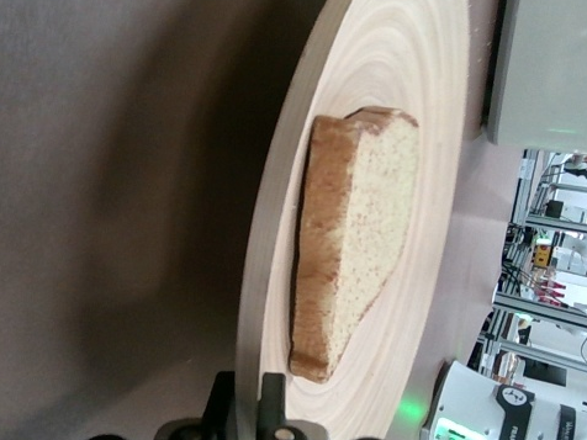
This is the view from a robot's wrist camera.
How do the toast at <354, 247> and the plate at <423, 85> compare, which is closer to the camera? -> the toast
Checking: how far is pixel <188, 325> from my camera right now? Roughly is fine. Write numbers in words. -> one hundred eighty-seven millimetres
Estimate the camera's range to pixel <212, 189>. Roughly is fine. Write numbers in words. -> one hundred eighty-four millimetres
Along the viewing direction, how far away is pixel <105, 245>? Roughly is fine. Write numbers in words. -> one hundred forty-four millimetres
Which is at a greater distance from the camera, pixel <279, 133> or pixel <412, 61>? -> pixel <412, 61>
